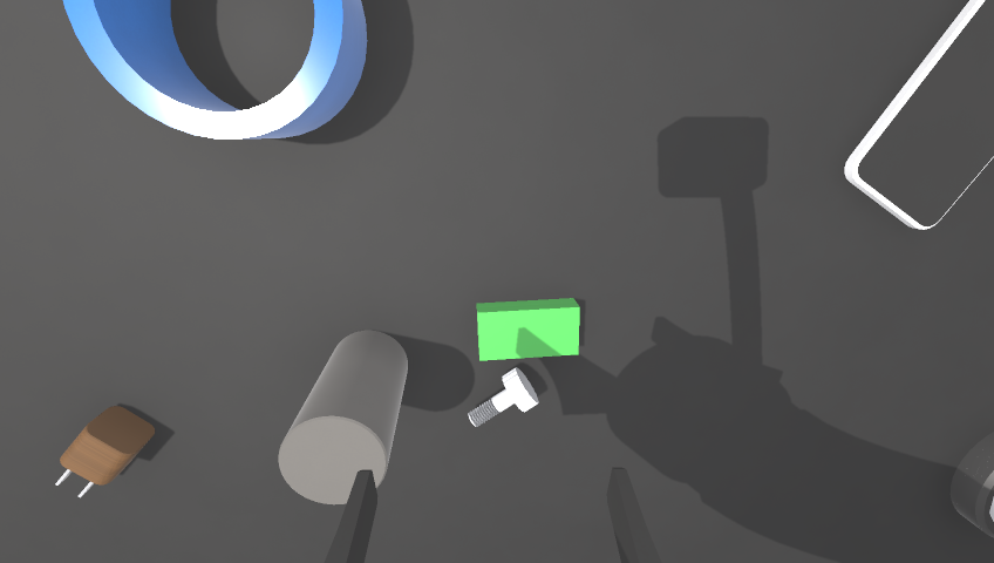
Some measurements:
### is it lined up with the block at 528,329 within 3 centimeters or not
No

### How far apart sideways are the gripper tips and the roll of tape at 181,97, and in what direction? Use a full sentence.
The left/right gap between the gripper fingers and the roll of tape at 181,97 measures 12.2 centimeters to the left.

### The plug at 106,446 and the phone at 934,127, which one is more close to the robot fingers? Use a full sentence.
Of the phone at 934,127 and the plug at 106,446, the fingertips are closer to the plug.

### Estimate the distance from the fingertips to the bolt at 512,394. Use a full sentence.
From the fingertips, the distance to the bolt at 512,394 comes to 12.5 centimeters.

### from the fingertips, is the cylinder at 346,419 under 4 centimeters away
No

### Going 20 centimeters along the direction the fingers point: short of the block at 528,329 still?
No

